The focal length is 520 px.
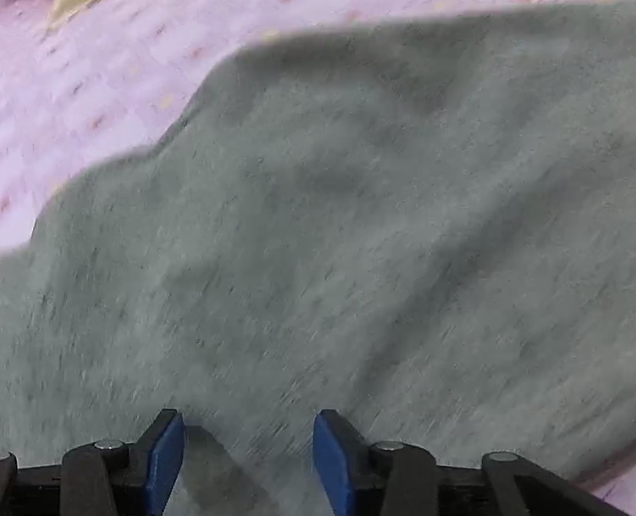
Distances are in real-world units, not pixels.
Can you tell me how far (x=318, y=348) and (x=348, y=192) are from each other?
2.52 inches

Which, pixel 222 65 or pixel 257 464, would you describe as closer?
pixel 257 464

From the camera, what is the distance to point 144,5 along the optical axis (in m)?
0.453

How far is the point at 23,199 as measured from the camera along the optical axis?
0.958 feet

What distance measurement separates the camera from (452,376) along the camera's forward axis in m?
0.149

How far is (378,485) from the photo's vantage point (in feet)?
0.303

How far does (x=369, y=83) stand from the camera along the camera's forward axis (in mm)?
219

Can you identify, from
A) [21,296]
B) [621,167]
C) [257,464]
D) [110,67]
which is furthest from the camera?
[110,67]

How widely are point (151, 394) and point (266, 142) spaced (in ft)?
0.361

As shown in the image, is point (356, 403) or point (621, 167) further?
point (621, 167)

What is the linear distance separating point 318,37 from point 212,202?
0.097 meters

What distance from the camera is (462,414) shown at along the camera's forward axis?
0.463 feet

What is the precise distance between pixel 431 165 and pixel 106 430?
0.507 ft

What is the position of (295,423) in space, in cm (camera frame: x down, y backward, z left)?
(5.0, -15.2, 0.6)

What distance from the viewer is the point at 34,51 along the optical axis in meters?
0.504

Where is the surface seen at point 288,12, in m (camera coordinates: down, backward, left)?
(-0.172, -0.336, 0.017)

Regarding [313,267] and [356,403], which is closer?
[356,403]

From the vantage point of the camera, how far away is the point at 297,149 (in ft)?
0.684

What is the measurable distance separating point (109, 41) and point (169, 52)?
11.3cm

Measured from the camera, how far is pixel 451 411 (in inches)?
5.62

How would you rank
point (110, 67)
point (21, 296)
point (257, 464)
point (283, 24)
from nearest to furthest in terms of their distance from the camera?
1. point (257, 464)
2. point (21, 296)
3. point (283, 24)
4. point (110, 67)

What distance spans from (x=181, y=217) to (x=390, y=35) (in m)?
0.129

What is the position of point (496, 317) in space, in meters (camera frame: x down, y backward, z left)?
(0.017, -0.156, -0.056)
